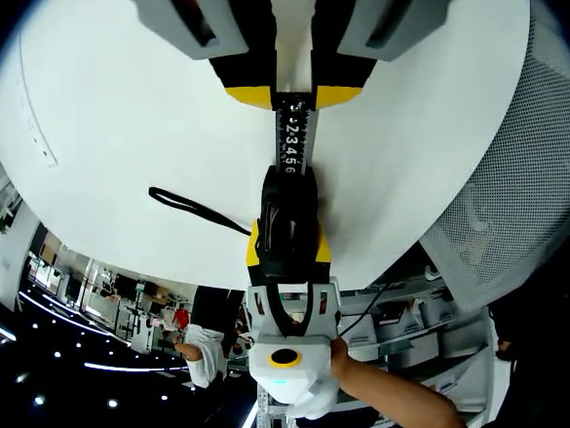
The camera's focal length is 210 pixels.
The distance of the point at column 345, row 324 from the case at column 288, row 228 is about 118.0 cm.
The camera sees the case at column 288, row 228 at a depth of 15.1 cm.
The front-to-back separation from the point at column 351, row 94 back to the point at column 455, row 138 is 5.6 cm.
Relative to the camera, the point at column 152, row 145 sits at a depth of 15.9 cm.
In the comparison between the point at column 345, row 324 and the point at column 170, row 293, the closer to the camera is the point at column 345, row 324.
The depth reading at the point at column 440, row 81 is 9.8 cm.
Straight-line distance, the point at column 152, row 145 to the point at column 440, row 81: 25.5 cm.
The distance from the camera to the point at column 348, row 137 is 15.3 cm.
